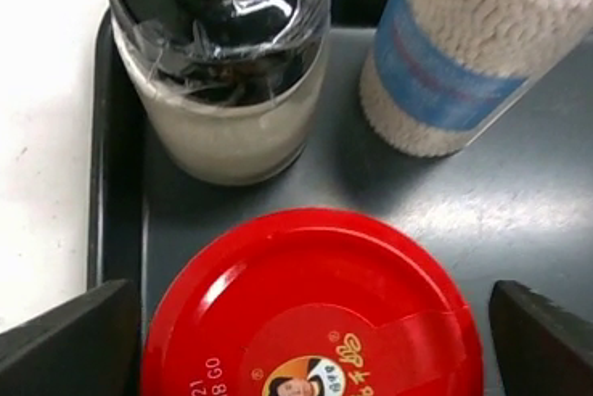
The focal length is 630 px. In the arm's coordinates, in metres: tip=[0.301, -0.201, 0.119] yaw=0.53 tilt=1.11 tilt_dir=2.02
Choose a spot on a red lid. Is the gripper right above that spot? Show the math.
Red lid: at (312, 361)
Spot straight below the gripper: (310, 296)
Offset right in the picture ≈ -0.003 m
Offset up in the picture ≈ -0.015 m
Picture right, in the arm's axes = (cos(yaw), sin(yaw)) = (cos(0.53), sin(0.53)) = (0.863, 0.506)
Picture up, in the arm's axes = (-sin(yaw), cos(yaw)) = (-0.506, 0.863)
Move = offset right × picture right + offset up × picture up = -0.003 × (0.863, 0.506) + (-0.015) × (-0.506, 0.863) = (0.005, -0.014) m
Target = tip + move = (0.301, -0.201) + (0.005, -0.014) = (0.306, -0.215) m
Length of the move = √(0.005² + (-0.014)²) = 0.015 m
Lined up (within 0.02 m)? 0.015 < 0.02, so yes
